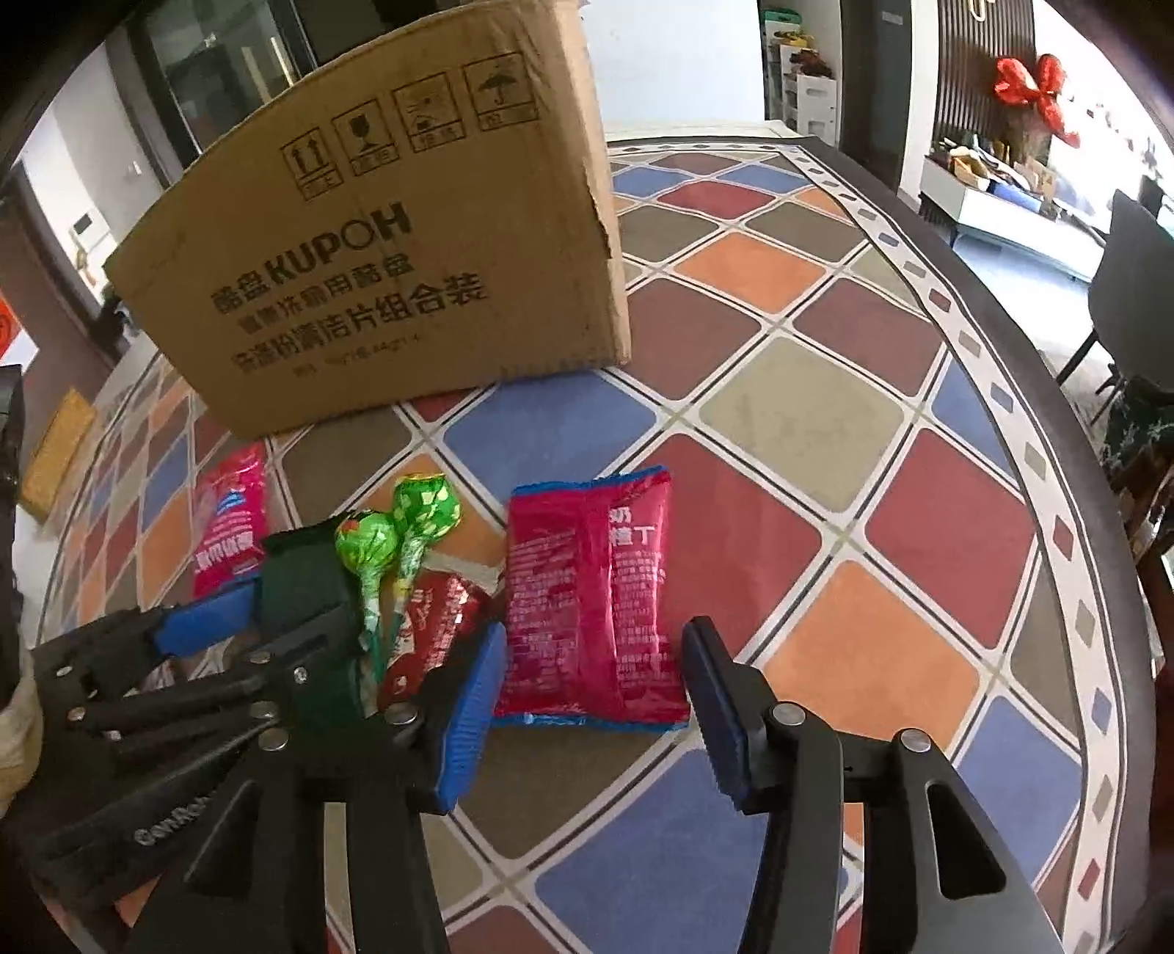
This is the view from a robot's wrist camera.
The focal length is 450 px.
Check the length of the magenta packet at pixel (x=595, y=588).
A: 6.5cm
B: 3.4cm
C: 1.8cm

A: 6.5cm

narrower than 2cm, the magenta packet at pixel (x=595, y=588)?
A: No
B: Yes

A: No

I want the one farther from the camera, the magenta packet at pixel (x=595, y=588) or the checked tablecloth at pixel (x=808, y=412).
A: the magenta packet
B: the checked tablecloth

B: the checked tablecloth

What is the distance between the magenta packet at pixel (x=595, y=588) and the checked tablecloth at pixel (x=808, y=412), measured point to point?
A: 10.8cm
B: 23.5cm

A: 10.8cm

